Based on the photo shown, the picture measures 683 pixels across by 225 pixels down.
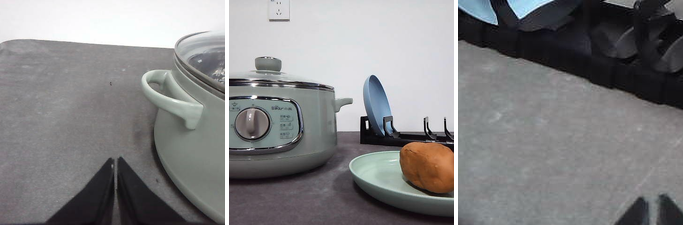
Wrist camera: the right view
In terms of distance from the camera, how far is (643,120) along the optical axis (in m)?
0.353

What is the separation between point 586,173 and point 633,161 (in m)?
0.032

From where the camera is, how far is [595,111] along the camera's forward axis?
0.369 m

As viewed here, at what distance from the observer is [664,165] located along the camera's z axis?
30.9 centimetres

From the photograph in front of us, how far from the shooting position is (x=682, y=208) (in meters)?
0.277

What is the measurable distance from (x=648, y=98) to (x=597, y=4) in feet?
0.280

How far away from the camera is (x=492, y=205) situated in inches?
11.77

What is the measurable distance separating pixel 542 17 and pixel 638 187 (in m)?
0.236

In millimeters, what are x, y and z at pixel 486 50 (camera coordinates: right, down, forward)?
(-77, -58, 468)

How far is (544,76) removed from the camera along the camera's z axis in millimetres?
421

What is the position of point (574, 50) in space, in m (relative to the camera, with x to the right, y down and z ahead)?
(0.003, -0.052, 0.402)

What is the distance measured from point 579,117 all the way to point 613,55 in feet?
0.204

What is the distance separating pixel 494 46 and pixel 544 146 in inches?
6.33

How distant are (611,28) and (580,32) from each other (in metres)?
0.030

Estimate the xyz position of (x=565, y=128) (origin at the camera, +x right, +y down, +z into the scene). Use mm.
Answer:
(-3, 12, 354)

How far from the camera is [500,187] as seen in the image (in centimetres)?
31.0

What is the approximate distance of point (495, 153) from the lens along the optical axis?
1.113 feet

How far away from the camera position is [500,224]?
285 millimetres
